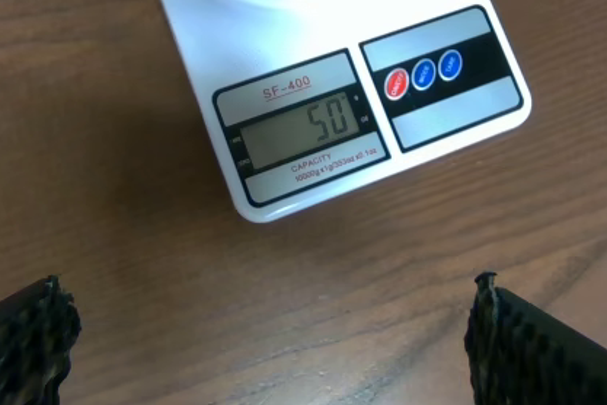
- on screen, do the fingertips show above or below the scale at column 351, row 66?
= below
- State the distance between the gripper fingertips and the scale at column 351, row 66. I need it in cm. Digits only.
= 14.9
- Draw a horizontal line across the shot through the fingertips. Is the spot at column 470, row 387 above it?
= no
